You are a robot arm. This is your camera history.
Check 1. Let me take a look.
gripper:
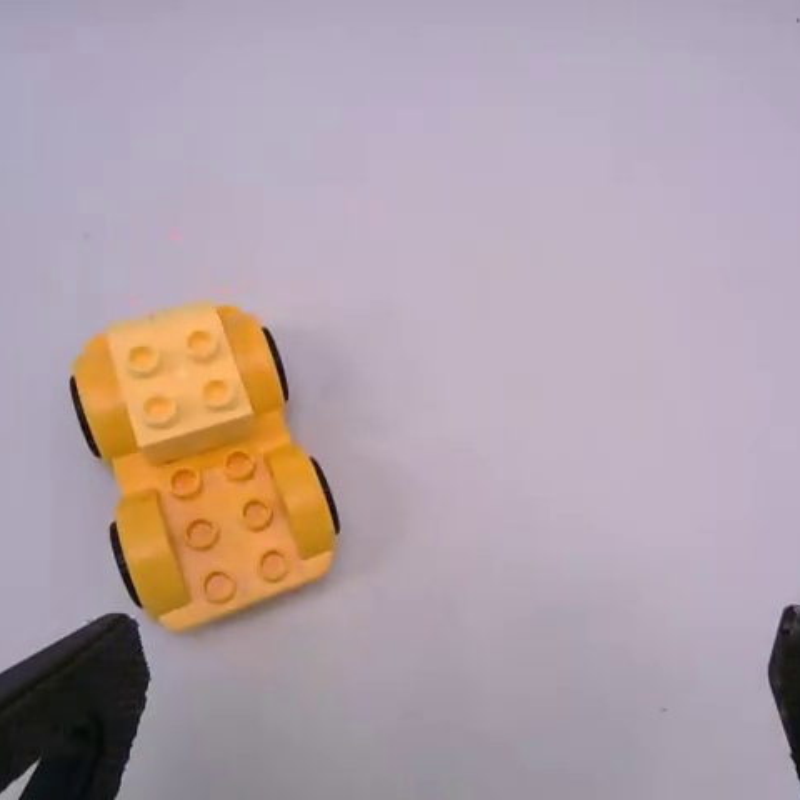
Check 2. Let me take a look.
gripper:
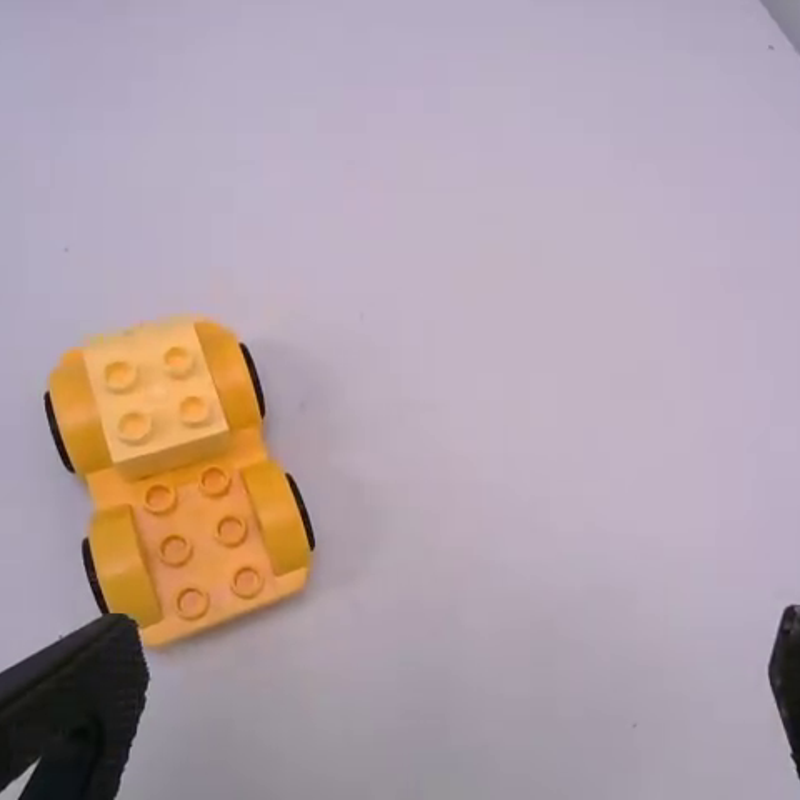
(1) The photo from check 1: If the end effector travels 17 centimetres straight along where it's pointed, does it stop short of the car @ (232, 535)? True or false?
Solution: false
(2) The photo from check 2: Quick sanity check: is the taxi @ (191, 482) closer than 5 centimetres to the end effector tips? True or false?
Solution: false
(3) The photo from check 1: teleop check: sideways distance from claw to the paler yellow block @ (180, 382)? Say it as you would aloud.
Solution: left eight centimetres
